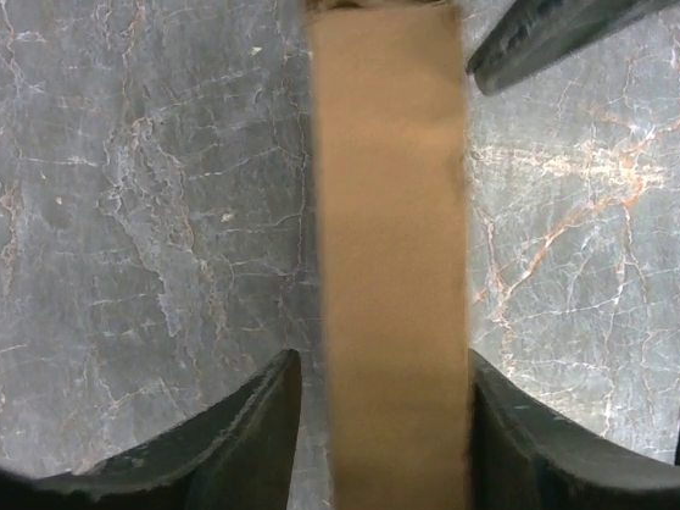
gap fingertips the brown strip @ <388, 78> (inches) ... 3
